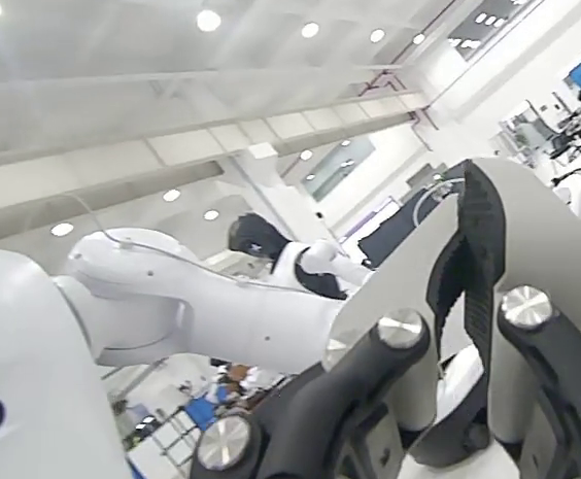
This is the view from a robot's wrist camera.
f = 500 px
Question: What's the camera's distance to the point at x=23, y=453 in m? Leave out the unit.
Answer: 0.39

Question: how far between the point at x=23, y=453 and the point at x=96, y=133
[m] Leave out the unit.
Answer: 5.10

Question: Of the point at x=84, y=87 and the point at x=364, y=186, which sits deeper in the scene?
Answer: point at x=364, y=186

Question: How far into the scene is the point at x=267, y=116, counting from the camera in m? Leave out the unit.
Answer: 6.48

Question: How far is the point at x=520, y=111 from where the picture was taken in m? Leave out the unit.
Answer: 5.67

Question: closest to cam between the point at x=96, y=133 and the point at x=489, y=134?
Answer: point at x=96, y=133

